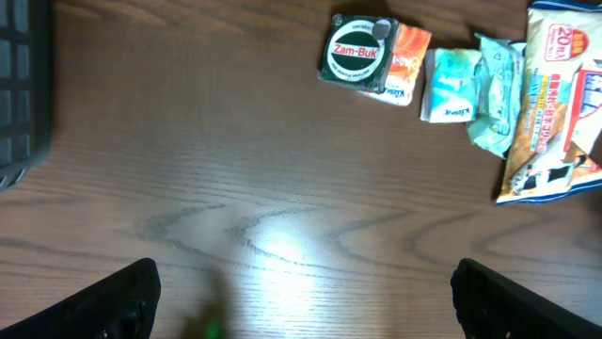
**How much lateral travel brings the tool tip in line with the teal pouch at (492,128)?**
Approximately 187 mm to the right.

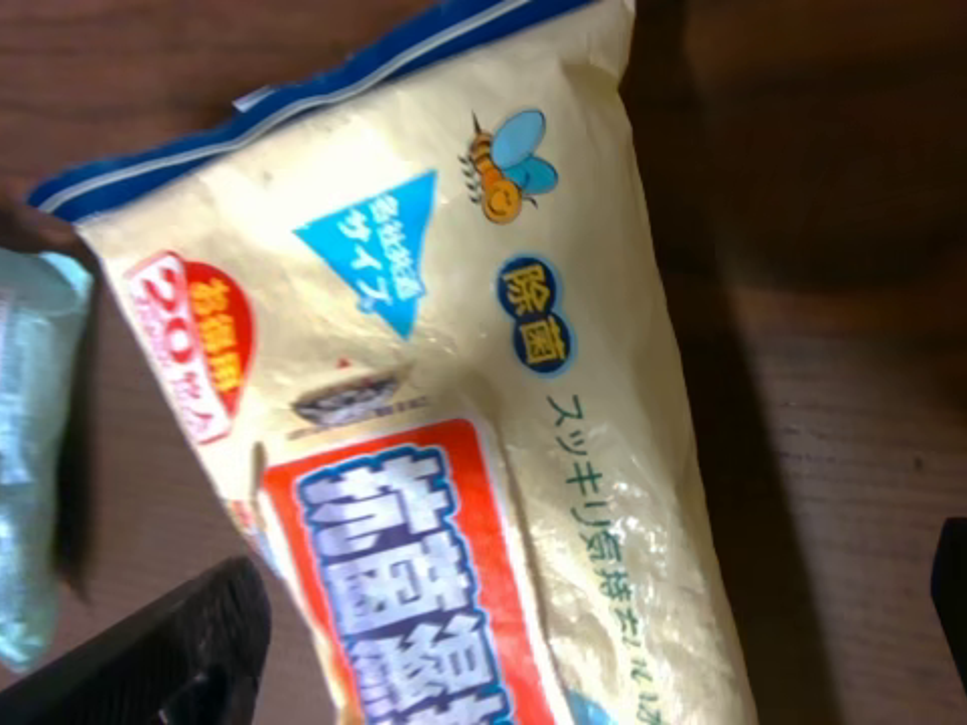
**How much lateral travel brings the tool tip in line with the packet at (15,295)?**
Approximately 154 mm to the left.

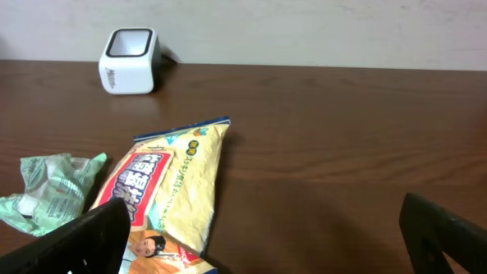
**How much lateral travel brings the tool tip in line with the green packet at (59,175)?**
Approximately 197 mm to the left.

